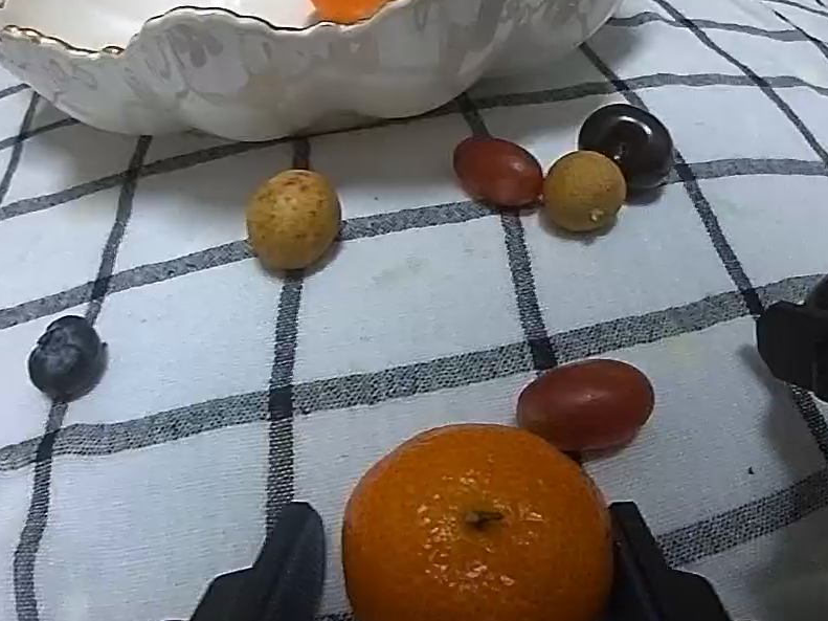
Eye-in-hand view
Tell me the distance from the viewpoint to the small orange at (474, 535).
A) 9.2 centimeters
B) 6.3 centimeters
A)
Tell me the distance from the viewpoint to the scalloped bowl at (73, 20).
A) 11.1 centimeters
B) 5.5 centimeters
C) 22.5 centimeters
C)
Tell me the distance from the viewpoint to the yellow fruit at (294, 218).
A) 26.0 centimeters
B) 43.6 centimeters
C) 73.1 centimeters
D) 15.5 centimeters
D)
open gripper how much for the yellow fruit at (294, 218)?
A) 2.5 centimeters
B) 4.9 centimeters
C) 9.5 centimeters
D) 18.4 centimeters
A)
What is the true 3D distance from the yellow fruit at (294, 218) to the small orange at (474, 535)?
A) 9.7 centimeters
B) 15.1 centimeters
A)
